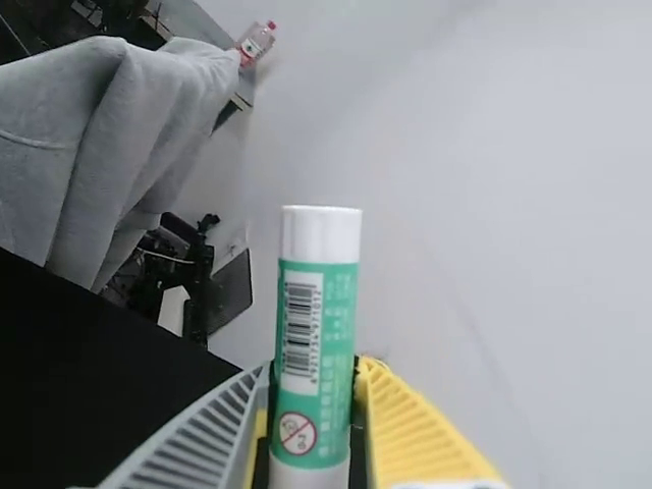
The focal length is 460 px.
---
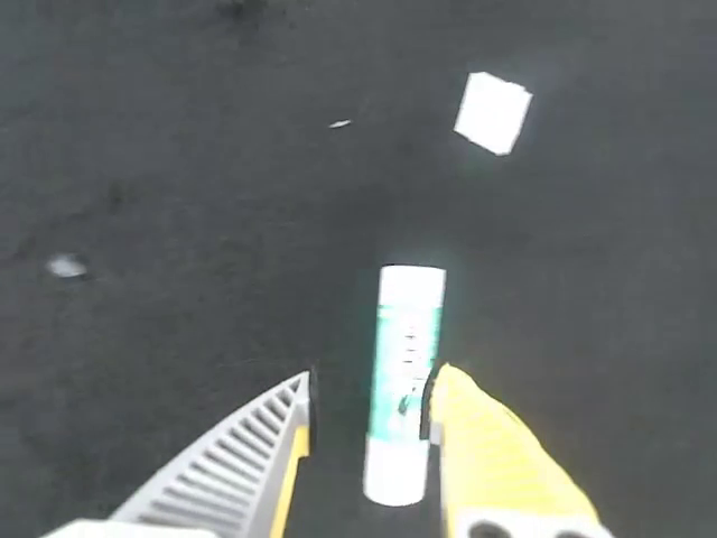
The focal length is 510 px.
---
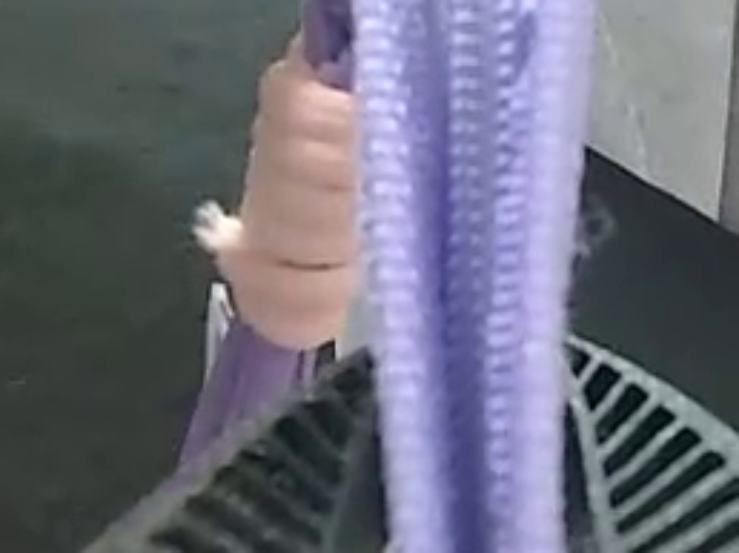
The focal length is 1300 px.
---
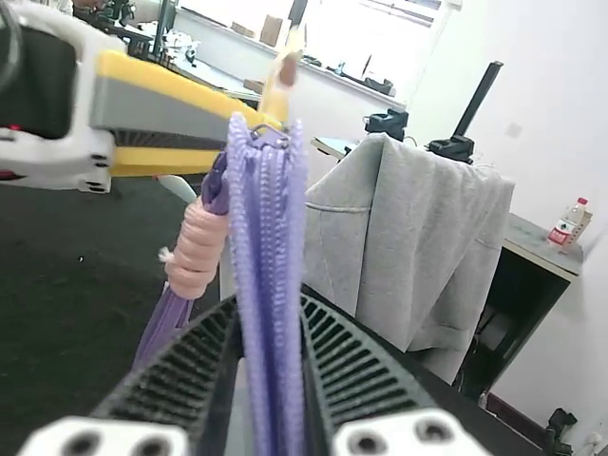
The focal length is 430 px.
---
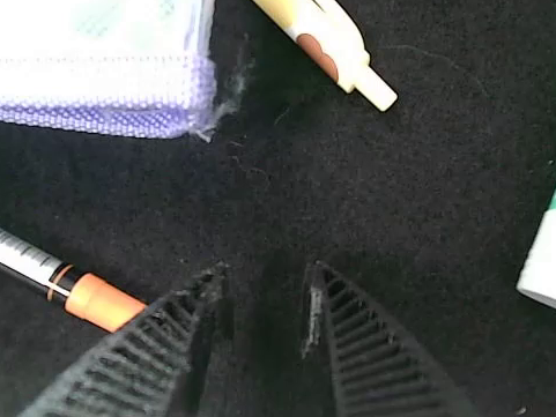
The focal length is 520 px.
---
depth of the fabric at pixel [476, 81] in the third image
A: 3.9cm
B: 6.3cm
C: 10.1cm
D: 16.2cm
C
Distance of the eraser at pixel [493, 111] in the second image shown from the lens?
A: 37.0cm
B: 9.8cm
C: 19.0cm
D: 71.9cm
C
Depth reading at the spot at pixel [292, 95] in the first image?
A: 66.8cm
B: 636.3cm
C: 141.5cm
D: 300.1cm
C
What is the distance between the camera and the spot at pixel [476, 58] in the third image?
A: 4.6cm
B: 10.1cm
B
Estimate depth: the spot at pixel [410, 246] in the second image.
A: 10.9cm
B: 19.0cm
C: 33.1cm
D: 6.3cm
B
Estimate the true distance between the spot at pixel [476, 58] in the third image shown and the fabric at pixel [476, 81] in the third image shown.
0.2cm
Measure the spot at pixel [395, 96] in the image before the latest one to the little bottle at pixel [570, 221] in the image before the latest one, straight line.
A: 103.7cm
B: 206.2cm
A
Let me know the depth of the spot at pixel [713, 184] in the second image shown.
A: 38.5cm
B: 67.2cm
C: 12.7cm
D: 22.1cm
D
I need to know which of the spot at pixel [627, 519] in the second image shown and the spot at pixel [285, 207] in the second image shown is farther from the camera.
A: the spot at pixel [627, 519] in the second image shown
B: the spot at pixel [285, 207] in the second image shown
A
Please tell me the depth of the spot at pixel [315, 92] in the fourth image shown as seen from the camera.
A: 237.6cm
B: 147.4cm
A
